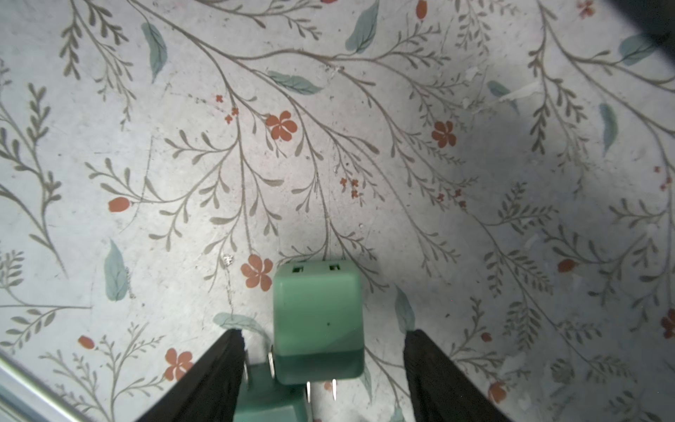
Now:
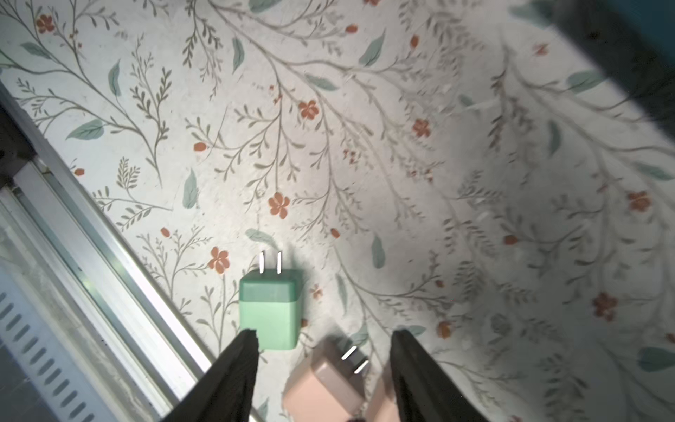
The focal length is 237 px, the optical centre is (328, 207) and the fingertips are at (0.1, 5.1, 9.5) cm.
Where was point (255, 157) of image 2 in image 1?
[209, 207]
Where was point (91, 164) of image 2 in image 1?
out of view
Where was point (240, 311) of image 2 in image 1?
out of view
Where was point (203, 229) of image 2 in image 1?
[147, 327]
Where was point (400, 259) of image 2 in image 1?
[434, 315]
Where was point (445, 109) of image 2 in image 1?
[472, 103]
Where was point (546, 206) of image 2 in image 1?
[605, 216]
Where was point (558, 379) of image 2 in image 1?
[629, 419]
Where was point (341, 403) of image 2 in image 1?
out of view
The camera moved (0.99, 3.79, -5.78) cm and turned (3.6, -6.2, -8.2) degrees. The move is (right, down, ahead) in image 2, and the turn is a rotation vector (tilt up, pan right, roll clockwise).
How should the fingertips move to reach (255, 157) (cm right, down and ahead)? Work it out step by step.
In image 1: (209, 207)
Lens distortion: small
Without the rotation = (209, 207) rotated by (-3.6, 6.2, 8.2) degrees = (240, 207)
Disparity in y = 207 - 157 = 50 px
Pixels from centre = 207 - 207 = 0 px
Depth = (focal length * move down - pixels from centre * move ahead) / disparity = (237 * 3.79 - 0 * (-5.78)) / 50 = (898.23 - 0) / 50 = 898.23 / 50 = 18.0 cm
Right of the camera ~ -5.6 cm
Down from the camera ~ -3.6 cm
Offset = (right, down, depth) - fingertips = (-5.6, -3.6, 18.0) - (0.1, 5.1, 9.5) = (-5.7, -8.7, 8.5) cm
Would the fingertips close on that exact spot? no
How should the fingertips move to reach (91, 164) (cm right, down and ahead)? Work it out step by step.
In image 1: out of view, so can't triangulate
Estimated depth ~ 19.5 cm
Right of the camera ~ -19.6 cm
Down from the camera ~ -3.4 cm
Offset = (right, down, depth) - fingertips = (-19.6, -3.4, 19.5) - (0.1, 5.1, 9.5) = (-19.7, -8.5, 10.0) cm
Would the fingertips close on that exact spot? no
